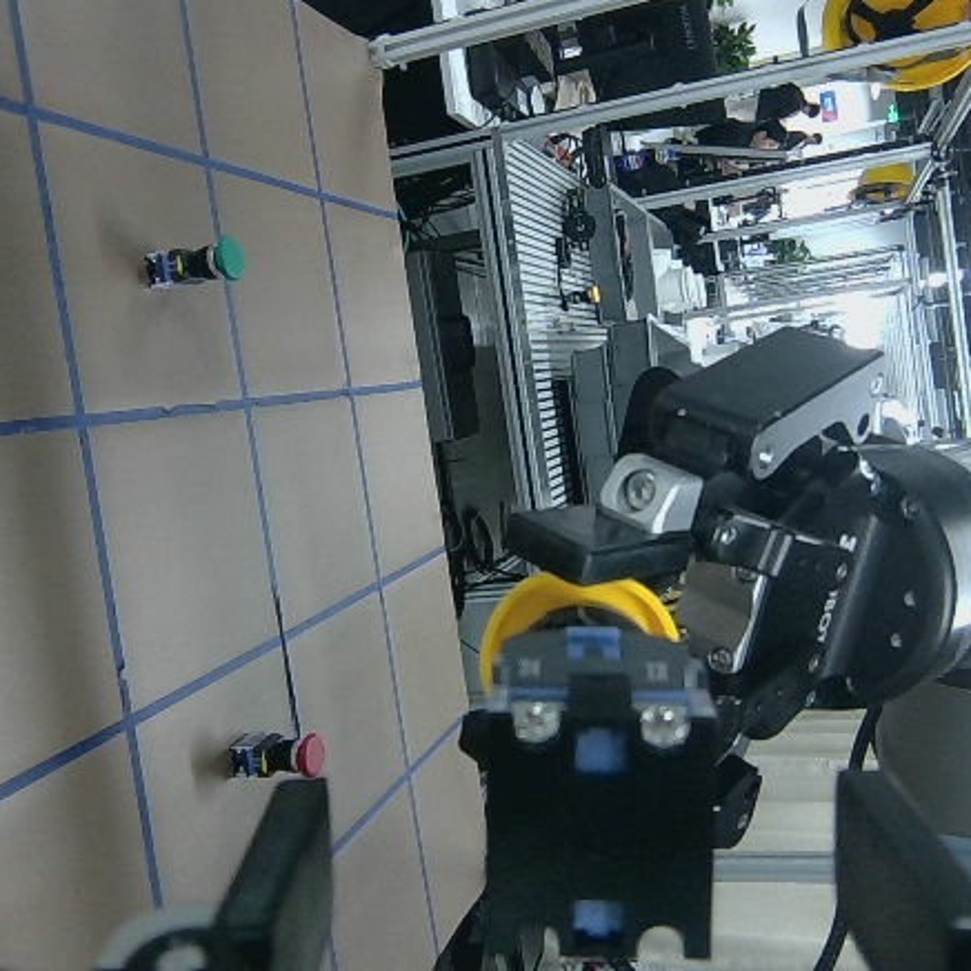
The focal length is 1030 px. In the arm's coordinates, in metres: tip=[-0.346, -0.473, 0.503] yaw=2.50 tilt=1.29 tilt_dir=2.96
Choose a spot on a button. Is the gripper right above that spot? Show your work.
Button: pixel (587, 761)
Where the gripper would land: (579, 811)
Gap right in the picture ≈ 0.049 m
Gap up in the picture ≈ 0.009 m
Picture right, in the arm's axes = (cos(yaw), sin(yaw)) = (cos(2.50), sin(2.50)) = (-0.801, 0.598)
Picture up, in the arm's axes = (-sin(yaw), cos(yaw)) = (-0.598, -0.801)
Move = gap right · picture right + gap up · picture up = 0.049 · (-0.801, 0.598) + 0.009 · (-0.598, -0.801) = (-0.045, 0.022) m
Target = tip + move = (-0.346, -0.473) + (-0.045, 0.022) = (-0.391, -0.451) m
Length of the move = √((-0.045)² + 0.022²) = 0.050 m
Lined up (within 0.02 m)? 0.050 ≥ 0.02, so no
